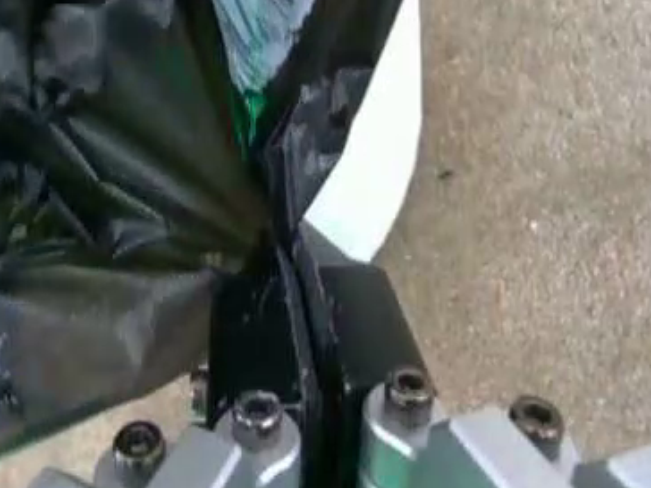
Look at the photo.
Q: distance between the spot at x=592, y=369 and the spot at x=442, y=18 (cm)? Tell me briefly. Measured point to point, the spot at x=592, y=369 and the spot at x=442, y=18 are 17.4cm apart.
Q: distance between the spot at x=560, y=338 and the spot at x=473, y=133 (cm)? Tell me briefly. Measured point to point, the spot at x=560, y=338 and the spot at x=473, y=133 are 9.8cm apart.
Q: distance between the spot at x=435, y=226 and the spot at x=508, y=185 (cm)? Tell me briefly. Measured point to point, the spot at x=435, y=226 and the spot at x=508, y=185 are 4.2cm apart.
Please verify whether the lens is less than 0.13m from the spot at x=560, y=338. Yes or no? no
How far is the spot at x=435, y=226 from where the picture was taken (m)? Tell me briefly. The spot at x=435, y=226 is at a depth of 0.346m.
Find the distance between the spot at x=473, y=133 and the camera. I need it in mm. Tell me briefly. Seen from the camera, the spot at x=473, y=133 lies at a depth of 354mm.
